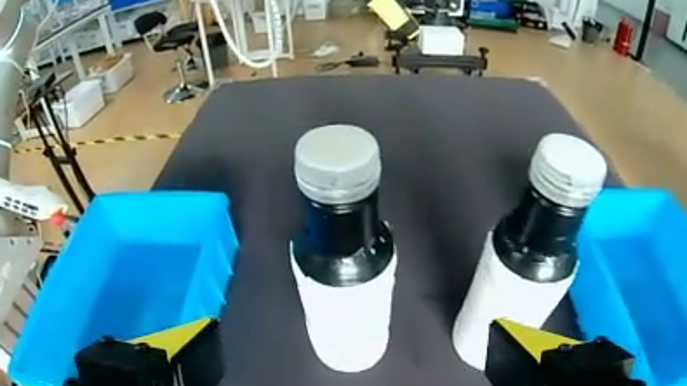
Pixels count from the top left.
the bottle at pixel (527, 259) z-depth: 19.3 cm.
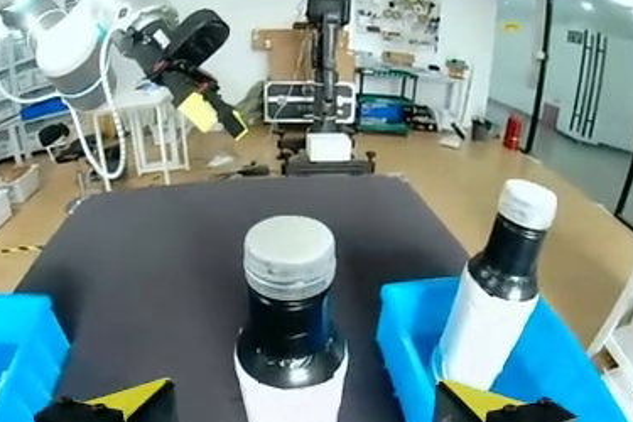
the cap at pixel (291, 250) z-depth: 14.5 cm.
